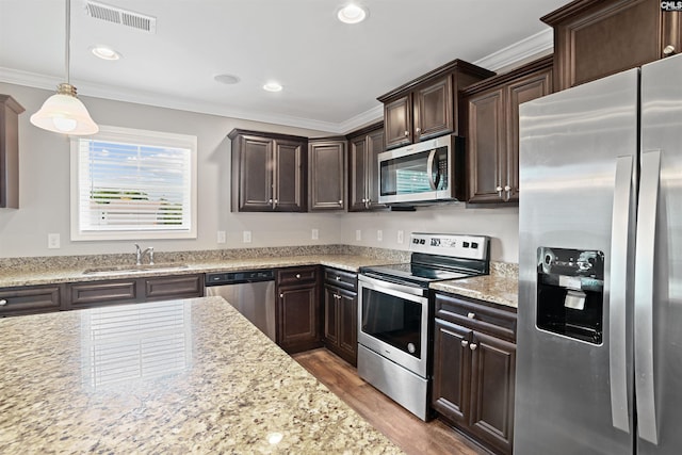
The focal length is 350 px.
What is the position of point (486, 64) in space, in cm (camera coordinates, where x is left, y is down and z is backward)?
(-108, -121, -263)

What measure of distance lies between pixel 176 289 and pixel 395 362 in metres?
1.85

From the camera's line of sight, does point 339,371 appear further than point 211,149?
No

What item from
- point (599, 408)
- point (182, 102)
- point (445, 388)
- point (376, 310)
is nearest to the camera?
point (599, 408)

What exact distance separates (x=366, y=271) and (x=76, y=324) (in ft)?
6.53

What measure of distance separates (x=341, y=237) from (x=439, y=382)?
2.45 metres

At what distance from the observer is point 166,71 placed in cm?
283

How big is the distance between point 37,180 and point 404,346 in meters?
3.27

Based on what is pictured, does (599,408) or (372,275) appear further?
(372,275)

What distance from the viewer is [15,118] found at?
2824 millimetres

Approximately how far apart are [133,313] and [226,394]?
0.94 m

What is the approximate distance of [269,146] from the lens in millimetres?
3625

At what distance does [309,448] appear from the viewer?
2.06ft

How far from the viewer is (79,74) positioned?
288 cm

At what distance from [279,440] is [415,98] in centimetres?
262

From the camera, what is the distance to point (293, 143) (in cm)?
374

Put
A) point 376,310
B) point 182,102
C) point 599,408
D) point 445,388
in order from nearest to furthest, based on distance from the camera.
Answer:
point 599,408 → point 445,388 → point 376,310 → point 182,102

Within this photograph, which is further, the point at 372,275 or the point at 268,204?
the point at 268,204

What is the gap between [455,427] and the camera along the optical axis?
2242mm

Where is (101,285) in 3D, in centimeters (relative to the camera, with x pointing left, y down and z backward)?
(179, 43, -265)

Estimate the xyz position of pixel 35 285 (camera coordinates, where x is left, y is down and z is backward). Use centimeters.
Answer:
(211, 40, -245)

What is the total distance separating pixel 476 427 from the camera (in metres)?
2.02

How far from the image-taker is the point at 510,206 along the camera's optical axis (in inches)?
97.0
